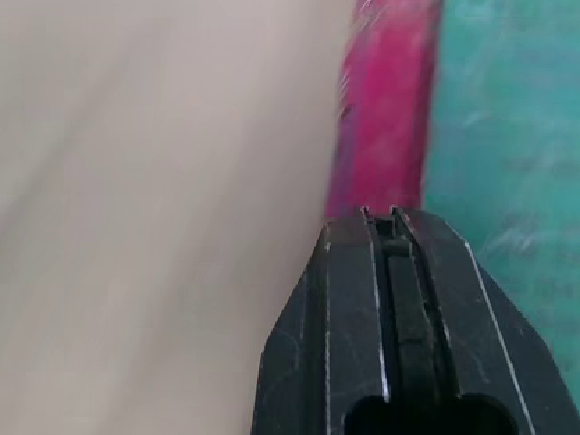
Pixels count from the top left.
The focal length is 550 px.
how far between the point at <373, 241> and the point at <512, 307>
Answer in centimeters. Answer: 2.0
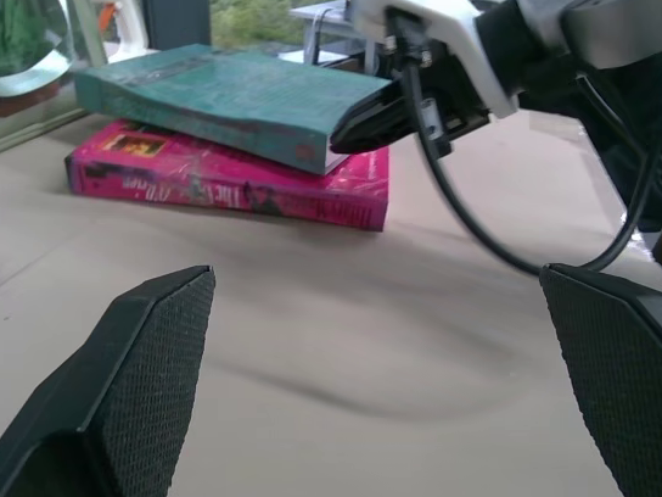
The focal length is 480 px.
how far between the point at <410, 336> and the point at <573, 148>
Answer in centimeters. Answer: 39.4
